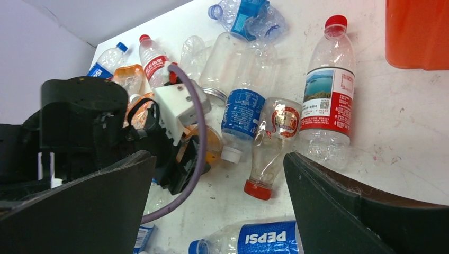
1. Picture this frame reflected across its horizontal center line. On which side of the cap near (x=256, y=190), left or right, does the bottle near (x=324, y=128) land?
right
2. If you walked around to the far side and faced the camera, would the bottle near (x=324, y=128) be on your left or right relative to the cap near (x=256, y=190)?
left
